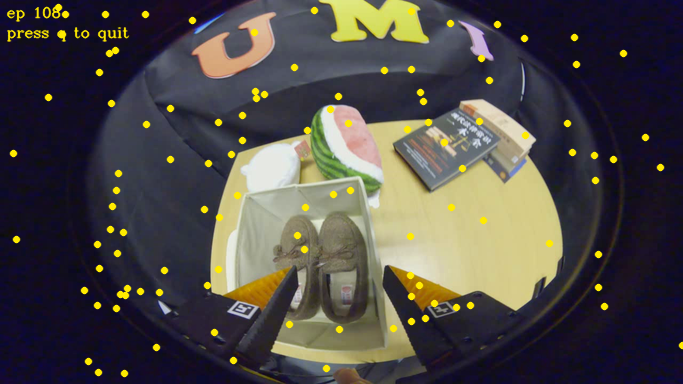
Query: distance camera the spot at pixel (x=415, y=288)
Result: ~3.7 inches
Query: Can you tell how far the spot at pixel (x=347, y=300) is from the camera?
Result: ~10.7 inches
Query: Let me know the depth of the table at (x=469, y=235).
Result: ~12.3 inches
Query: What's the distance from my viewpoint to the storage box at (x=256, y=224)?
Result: ~9.9 inches
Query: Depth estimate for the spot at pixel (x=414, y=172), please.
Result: ~16.9 inches
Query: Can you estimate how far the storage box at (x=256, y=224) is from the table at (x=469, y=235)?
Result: ~17.3 inches
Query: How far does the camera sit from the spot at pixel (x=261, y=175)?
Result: ~14.4 inches
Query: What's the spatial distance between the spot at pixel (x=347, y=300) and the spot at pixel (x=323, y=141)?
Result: ~14.8 inches
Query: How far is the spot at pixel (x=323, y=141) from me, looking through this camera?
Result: ~13.7 inches
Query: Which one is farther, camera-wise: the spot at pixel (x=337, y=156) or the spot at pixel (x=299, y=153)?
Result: the spot at pixel (x=299, y=153)
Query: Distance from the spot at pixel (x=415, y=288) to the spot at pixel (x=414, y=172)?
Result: ~15.2 inches
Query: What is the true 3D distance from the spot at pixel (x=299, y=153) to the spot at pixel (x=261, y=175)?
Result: ~4.9 inches
